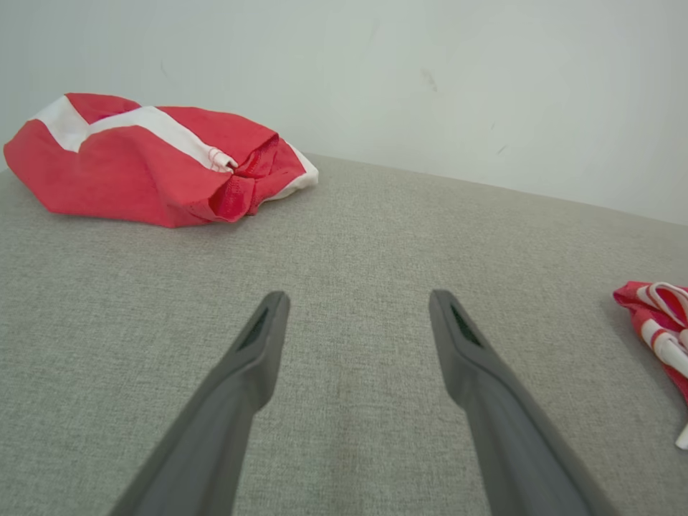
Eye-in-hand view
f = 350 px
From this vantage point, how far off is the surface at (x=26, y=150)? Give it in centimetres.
roughly 26.2 cm
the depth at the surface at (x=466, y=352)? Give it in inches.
roughly 3.0 in
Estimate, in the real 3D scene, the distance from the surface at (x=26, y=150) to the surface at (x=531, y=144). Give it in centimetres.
roughly 68.8 cm
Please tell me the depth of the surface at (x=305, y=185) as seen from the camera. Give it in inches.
roughly 12.1 in
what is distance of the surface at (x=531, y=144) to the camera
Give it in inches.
roughly 24.1 in
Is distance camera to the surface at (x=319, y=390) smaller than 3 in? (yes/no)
no
